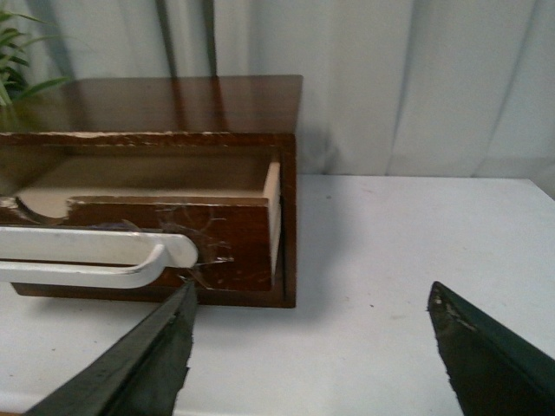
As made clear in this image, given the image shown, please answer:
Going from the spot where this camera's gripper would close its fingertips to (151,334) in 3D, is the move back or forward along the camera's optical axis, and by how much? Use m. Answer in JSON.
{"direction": "back", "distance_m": 0.024}

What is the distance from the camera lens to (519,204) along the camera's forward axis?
58.8 cm

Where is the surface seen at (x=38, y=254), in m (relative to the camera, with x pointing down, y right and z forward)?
(0.032, -0.179, 0.257)

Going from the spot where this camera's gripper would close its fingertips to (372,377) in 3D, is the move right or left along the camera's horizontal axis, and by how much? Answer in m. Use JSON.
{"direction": "right", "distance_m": 0.083}

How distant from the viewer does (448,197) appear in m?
0.613

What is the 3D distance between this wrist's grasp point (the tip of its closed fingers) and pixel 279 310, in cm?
31.6

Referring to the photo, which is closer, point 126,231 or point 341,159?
point 126,231

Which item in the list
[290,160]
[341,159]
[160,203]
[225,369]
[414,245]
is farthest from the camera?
[341,159]

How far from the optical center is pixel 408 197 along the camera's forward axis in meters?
0.617

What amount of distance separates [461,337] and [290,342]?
30.3 cm

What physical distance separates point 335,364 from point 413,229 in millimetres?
277

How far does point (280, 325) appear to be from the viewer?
384 millimetres

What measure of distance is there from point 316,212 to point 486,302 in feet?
0.903

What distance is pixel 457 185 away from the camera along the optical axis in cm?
64.9

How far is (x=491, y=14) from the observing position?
0.503 m

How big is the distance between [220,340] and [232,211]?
20.2cm

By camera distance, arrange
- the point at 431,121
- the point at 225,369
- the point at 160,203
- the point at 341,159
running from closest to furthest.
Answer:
the point at 160,203, the point at 225,369, the point at 431,121, the point at 341,159

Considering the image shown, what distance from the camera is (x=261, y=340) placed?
1.209ft

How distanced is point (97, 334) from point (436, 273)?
1.374 feet

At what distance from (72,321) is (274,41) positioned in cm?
49.0

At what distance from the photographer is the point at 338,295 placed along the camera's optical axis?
42.1 cm

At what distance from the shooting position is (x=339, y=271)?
1.503 ft

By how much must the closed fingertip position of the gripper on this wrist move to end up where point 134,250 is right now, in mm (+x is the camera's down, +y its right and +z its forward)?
(5, -110, 145)

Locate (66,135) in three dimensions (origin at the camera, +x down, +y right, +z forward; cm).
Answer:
(-6.9, -19.0, 30.7)

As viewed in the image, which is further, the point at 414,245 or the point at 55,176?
the point at 414,245

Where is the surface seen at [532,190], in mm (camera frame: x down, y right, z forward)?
(-40, 465, 625)
